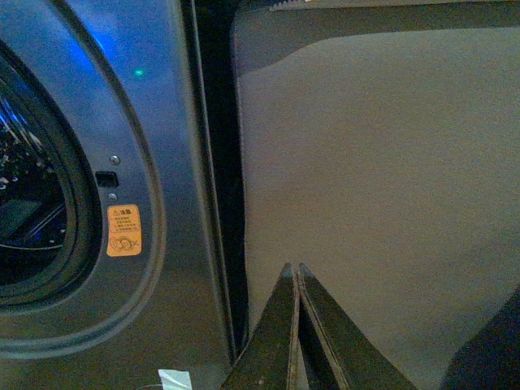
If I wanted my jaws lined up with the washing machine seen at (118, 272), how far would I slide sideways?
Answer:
15.5 cm left
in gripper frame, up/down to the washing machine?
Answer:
16.2 cm down
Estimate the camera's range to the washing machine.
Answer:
33.1 cm
